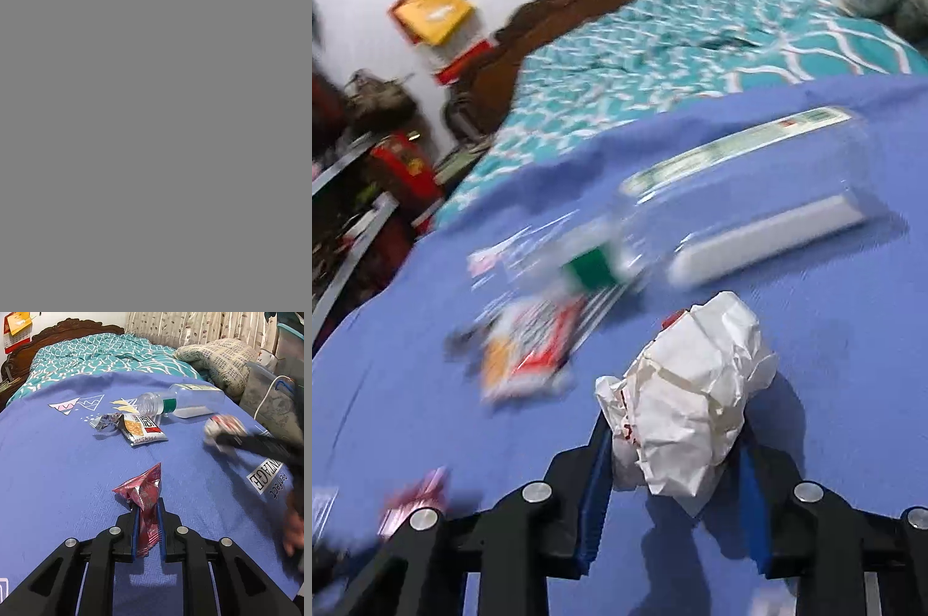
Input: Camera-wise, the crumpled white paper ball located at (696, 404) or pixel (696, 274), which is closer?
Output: the crumpled white paper ball located at (696, 404)
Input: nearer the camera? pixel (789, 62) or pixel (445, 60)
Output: pixel (789, 62)
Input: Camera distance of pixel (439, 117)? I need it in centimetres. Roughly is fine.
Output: 185 cm
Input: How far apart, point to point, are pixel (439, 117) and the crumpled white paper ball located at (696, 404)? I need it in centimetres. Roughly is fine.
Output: 237 cm
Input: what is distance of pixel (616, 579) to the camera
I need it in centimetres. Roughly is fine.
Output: 11 cm
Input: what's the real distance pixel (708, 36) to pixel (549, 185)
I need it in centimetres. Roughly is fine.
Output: 77 cm
